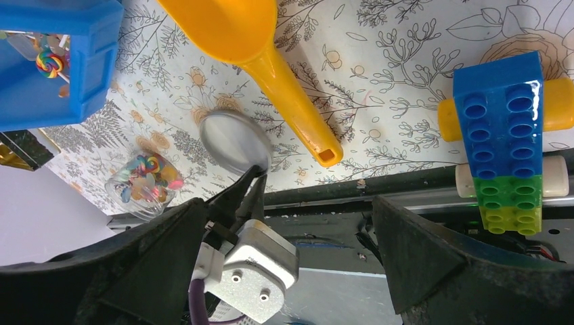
(1) Depth of the blue-and-green block toy at (508, 135) from the viewer? (in m)
Solution: around 0.138m
(2) quick q: the yellow scoop at (264, 47) under 0.2m from the cam? (Y/N)
Solution: Y
(3) How far back from point (510, 141) is point (56, 229) along the optical axis? (in m)
Solution: around 0.616m
(4) hey which is further back, point (306, 116) or point (343, 143)
Solution: point (343, 143)
